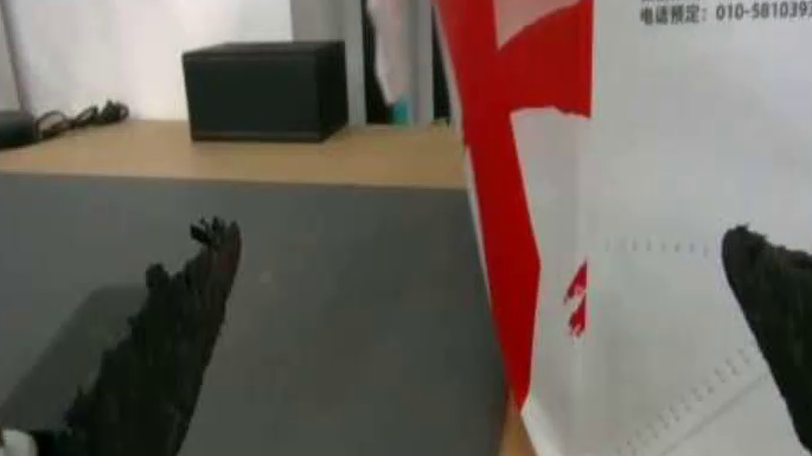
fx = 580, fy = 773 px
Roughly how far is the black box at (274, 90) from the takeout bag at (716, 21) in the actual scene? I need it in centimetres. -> 66.4 centimetres
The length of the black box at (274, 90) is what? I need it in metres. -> 0.223 metres
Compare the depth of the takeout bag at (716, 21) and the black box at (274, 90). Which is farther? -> The black box
